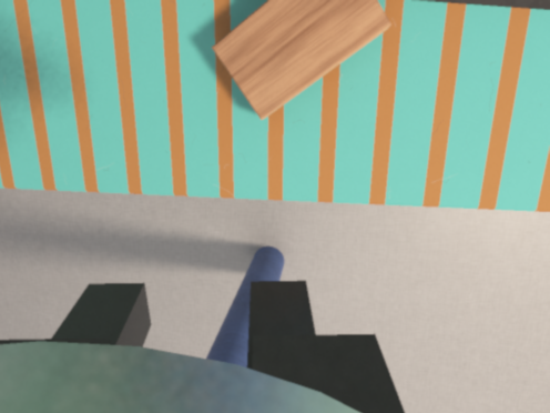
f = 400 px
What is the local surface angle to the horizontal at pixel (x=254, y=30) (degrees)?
0°
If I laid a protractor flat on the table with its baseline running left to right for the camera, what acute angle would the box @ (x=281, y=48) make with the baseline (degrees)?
35°
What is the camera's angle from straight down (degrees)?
18°
